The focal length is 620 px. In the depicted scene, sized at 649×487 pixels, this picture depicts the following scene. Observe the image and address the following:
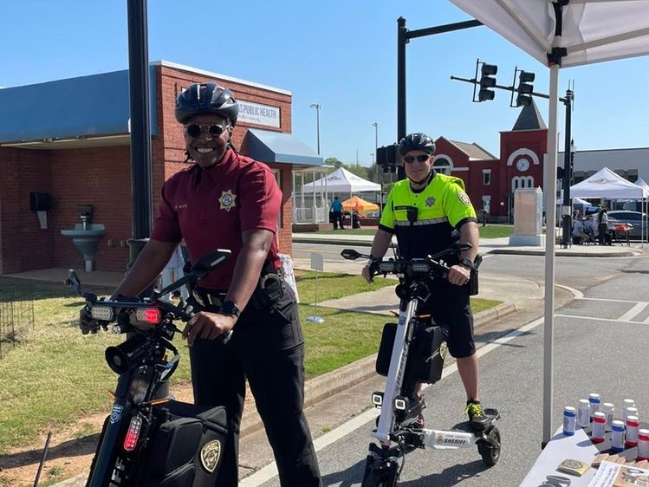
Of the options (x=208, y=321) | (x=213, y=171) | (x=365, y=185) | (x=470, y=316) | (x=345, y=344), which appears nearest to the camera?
(x=208, y=321)

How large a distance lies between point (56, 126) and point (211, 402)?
10.5 meters

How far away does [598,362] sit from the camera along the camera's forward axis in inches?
280

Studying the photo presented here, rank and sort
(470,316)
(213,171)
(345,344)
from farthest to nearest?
(345,344), (470,316), (213,171)

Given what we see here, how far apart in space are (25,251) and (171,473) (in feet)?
43.9

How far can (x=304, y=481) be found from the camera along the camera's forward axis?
2.76 m

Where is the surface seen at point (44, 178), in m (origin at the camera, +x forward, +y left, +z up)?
(14.30, 6.46, 1.51)

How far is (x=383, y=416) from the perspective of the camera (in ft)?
10.4

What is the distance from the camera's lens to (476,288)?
154 inches

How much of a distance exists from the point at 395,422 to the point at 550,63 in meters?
2.31

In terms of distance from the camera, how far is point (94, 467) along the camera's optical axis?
7.08ft

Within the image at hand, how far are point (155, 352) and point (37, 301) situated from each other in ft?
29.3

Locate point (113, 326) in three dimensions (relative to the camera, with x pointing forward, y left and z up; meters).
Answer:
(2.24, 0.77, -0.30)

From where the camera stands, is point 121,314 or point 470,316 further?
point 470,316

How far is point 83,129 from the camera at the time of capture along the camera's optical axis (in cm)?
1146

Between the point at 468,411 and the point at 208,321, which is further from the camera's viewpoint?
the point at 468,411

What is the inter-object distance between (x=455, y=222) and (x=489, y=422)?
1327 mm

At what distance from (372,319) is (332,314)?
0.65 metres

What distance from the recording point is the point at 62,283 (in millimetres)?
12269

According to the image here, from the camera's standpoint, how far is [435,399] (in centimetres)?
571

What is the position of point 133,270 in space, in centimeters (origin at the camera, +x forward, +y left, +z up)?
(286, 88, -13)

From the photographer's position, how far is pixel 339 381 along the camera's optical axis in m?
5.99
